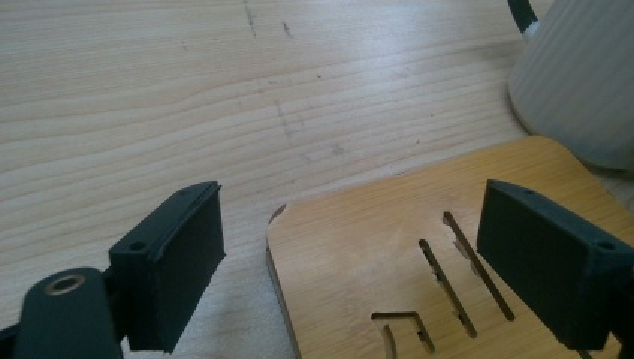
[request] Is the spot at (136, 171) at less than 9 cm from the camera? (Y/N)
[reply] N
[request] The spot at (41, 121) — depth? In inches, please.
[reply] 6.1
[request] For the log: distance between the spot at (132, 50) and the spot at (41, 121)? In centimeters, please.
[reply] 6.3
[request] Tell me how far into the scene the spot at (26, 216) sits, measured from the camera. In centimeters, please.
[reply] 12.8
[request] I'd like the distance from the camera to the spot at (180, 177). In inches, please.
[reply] 5.6
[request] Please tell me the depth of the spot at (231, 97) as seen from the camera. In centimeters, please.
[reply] 17.0
